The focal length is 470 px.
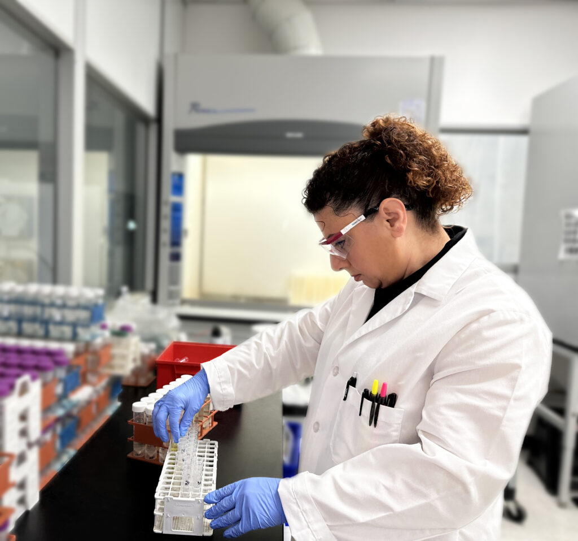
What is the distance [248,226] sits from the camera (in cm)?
304

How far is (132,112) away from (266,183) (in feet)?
2.94

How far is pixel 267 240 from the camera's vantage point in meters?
3.04

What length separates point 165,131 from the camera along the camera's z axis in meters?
2.81

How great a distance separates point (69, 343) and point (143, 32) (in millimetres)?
1832

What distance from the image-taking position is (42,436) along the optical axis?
1.41 metres

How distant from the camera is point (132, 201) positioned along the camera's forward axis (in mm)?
2803

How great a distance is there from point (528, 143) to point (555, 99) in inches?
17.7

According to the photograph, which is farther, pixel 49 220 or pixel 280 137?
pixel 280 137

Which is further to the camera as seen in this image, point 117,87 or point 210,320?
point 210,320

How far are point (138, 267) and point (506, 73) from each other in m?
2.73

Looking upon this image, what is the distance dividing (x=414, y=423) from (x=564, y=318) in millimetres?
2124

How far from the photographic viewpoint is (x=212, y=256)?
3.06m

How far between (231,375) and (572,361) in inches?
79.5

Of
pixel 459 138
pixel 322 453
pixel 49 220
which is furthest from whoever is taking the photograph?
pixel 459 138

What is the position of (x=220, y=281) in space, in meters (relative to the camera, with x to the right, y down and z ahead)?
(-0.45, 0.07, 3.07)

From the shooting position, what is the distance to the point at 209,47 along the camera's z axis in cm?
327

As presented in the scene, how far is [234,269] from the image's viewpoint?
3.05 metres

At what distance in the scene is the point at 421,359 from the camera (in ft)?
2.59

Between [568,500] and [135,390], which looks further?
[568,500]

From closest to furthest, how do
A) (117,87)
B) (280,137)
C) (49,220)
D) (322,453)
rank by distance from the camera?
(322,453) → (49,220) → (117,87) → (280,137)

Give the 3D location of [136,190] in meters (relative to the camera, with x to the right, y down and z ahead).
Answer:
(-0.94, -0.49, 2.89)

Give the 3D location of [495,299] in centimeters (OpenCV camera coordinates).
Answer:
(34, 5, 76)
